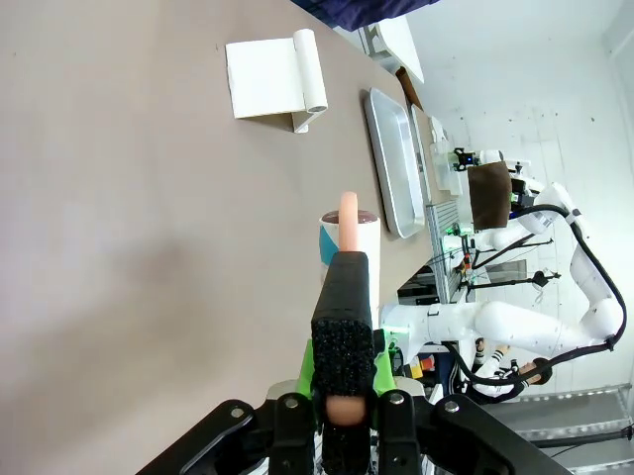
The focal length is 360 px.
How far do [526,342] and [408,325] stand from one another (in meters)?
0.35

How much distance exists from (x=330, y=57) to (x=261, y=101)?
34.0cm

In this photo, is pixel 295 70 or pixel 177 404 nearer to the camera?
pixel 177 404

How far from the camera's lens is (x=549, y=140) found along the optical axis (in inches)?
118.15

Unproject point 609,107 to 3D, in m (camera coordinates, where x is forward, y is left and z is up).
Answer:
(2.549, -2.916, 1.351)

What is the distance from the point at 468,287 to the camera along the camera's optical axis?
2.50 meters

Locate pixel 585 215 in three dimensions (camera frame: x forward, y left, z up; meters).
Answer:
(2.886, -2.677, 0.273)

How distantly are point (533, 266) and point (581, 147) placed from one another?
1325mm

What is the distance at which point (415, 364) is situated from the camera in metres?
1.12

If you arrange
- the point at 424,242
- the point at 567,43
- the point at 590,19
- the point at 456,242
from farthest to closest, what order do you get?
the point at 567,43 → the point at 590,19 → the point at 456,242 → the point at 424,242

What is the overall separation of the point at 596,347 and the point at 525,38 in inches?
136.76

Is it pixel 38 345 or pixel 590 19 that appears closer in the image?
pixel 38 345

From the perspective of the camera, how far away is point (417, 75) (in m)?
1.44

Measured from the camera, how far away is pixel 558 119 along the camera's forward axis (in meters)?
2.91

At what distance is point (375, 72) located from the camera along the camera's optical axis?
0.90 m

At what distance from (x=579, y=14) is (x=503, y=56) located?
101.8 cm

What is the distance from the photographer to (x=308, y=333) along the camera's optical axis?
485 millimetres

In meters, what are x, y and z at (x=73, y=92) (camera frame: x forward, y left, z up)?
(0.228, 0.199, 0.123)

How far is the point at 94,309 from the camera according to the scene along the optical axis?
0.24 meters

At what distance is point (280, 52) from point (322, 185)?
0.735 feet

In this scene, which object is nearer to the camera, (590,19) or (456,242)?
(456,242)

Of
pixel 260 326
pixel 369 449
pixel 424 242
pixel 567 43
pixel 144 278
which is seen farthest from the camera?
pixel 567 43

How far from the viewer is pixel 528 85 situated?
3.01m
